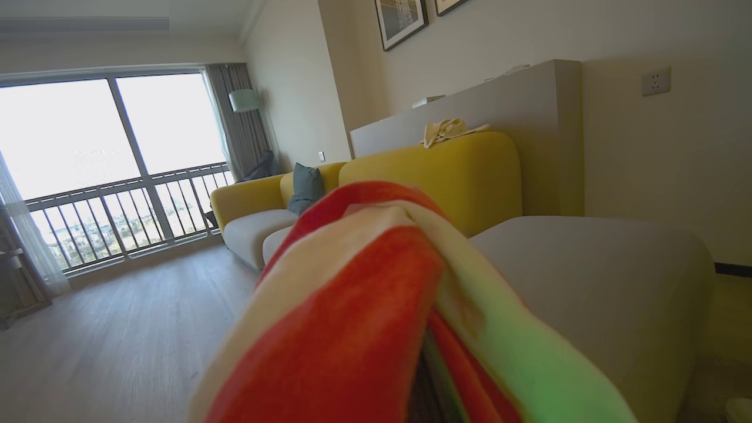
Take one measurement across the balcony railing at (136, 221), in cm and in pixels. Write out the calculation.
Physical size ≈ 71.1 cm
Edge pixels: (127, 179), (142, 250)
Size in pixels = √((142 - 127)² + (250 - 179)²) = 73 px
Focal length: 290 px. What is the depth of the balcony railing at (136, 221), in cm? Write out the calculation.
Depth = focal length × physical size / size in pixels = 290 × 71.1 / 73 = 282.5 cm
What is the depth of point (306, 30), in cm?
210.1
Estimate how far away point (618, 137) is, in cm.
100.3
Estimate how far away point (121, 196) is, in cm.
273.8
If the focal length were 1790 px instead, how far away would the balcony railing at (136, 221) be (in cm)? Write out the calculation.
Depth = focal length × physical size / size in pixels = 1790 × 71.1 / 73 = 1743.4 cm
